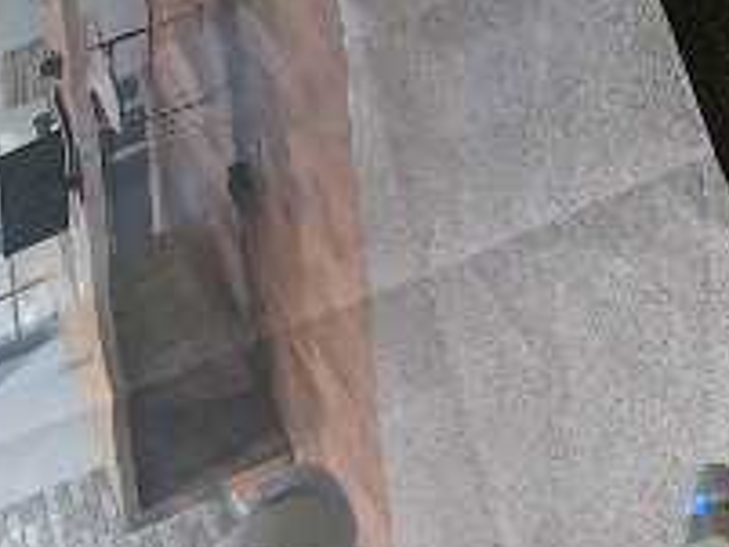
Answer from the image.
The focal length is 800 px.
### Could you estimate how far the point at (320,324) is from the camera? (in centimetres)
55.6 cm

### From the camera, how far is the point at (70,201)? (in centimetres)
67.1 cm

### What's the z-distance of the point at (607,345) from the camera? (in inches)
18.4 in

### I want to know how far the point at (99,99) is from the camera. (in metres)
0.686 m

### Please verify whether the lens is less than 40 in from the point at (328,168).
Yes

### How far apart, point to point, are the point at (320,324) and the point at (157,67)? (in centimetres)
23.2 cm

